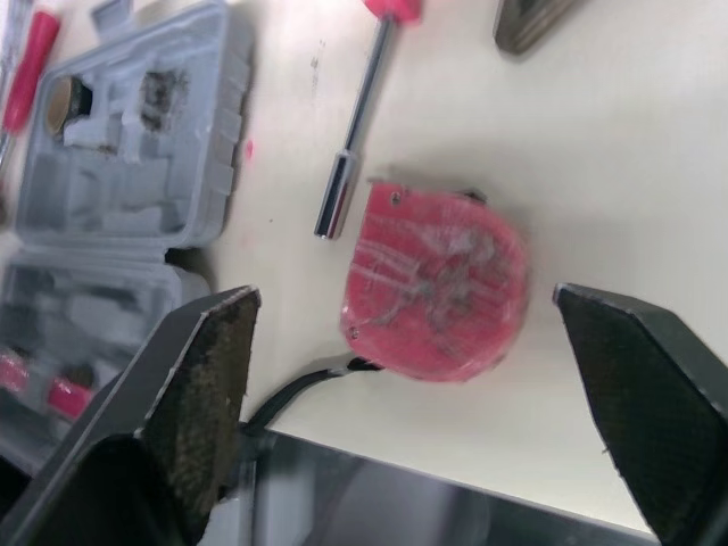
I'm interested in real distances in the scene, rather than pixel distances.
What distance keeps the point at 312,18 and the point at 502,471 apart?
0.194 m

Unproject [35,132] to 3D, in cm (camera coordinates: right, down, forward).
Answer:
(-23.3, -10.0, 31.3)

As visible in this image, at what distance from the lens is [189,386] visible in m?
0.064

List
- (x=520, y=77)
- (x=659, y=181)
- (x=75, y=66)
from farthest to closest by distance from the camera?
(x=75, y=66), (x=520, y=77), (x=659, y=181)

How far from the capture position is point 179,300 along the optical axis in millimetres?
194

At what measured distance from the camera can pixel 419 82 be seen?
16.3 centimetres

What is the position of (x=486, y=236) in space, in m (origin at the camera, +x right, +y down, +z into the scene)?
(0.035, -0.011, 0.129)

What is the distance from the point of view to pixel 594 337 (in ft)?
0.276

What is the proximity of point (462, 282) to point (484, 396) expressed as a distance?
1.39 inches

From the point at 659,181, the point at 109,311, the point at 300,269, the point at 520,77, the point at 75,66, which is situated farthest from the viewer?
the point at 75,66

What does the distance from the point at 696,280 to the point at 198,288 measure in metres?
0.183

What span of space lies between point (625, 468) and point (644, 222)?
7.0 cm

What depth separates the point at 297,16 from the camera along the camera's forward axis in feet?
0.666

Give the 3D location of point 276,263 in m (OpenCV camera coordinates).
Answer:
(-0.038, -0.005, 0.192)

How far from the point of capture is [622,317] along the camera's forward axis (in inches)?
2.95

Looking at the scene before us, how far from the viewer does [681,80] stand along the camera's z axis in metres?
0.117

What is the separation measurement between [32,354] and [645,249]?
1.165 ft

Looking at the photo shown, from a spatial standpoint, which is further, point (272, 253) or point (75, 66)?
point (75, 66)

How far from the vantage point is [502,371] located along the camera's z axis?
5.23 inches

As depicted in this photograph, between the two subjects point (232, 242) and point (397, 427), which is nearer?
point (397, 427)

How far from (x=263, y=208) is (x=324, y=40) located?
77mm

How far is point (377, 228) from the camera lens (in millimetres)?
149

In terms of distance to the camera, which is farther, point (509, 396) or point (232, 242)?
point (232, 242)
